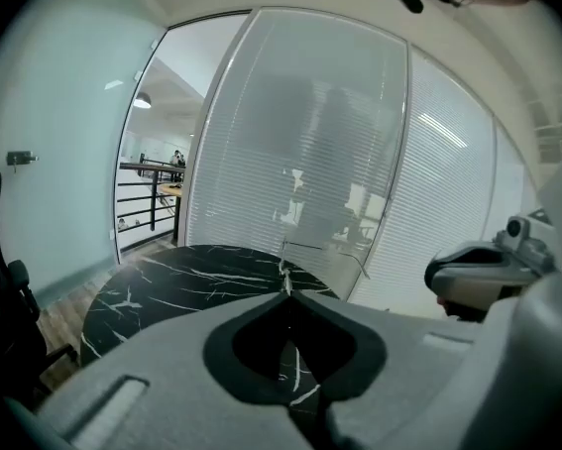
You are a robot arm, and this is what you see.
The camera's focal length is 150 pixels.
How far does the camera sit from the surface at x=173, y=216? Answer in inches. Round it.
about 84 inches
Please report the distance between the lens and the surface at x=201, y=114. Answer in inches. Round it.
about 27 inches
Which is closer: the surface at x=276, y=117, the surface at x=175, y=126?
the surface at x=276, y=117
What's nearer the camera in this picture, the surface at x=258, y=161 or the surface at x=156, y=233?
the surface at x=258, y=161
